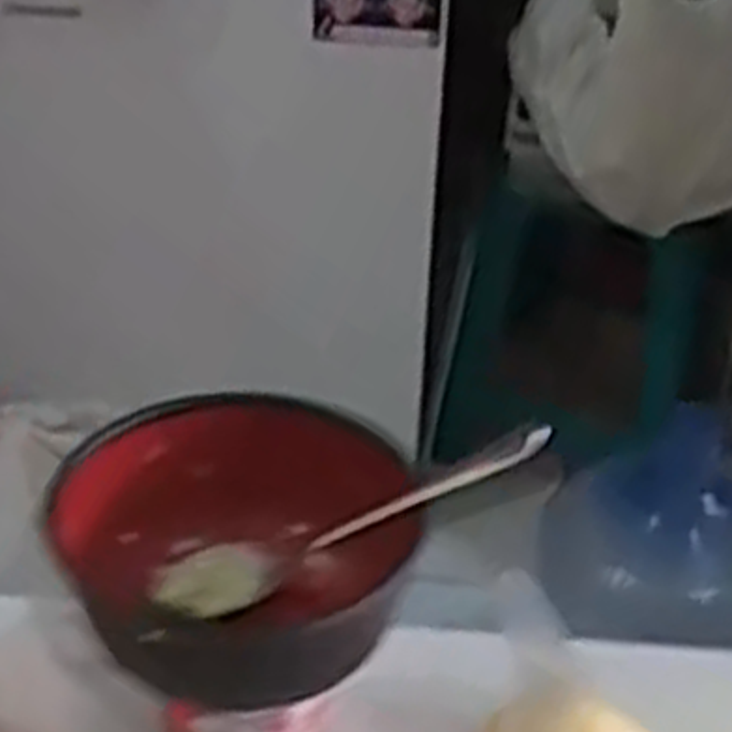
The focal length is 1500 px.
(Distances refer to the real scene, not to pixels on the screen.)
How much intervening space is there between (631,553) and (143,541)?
35.81 inches

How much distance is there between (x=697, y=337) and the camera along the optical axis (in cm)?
185.5

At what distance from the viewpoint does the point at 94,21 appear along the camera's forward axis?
1.557 m

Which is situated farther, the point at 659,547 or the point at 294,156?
the point at 294,156

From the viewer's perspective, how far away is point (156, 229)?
1680mm

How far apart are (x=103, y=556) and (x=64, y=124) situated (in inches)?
42.33

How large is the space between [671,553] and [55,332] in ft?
2.415

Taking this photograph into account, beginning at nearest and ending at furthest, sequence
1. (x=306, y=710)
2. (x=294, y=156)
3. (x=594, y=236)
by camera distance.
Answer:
(x=306, y=710) < (x=294, y=156) < (x=594, y=236)

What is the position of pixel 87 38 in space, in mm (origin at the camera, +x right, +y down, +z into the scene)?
(-281, -327, 1569)

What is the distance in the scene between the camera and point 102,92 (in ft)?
5.237

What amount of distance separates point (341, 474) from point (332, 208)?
1.029m

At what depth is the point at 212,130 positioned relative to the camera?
162.4cm

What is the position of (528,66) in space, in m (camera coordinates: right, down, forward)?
(0.179, -0.325, 1.686)

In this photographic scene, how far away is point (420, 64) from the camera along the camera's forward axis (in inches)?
62.19

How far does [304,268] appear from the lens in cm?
169.1

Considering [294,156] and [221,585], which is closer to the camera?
[221,585]

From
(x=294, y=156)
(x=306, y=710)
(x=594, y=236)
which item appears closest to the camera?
(x=306, y=710)

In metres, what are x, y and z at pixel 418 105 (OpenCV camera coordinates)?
(0.055, -0.267, 1.597)

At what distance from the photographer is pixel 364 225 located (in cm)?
165.3

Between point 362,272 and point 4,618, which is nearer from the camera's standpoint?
point 4,618

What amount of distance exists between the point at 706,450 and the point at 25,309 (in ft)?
2.522

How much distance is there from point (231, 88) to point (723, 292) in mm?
627

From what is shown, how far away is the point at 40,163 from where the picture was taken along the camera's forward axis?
5.360ft
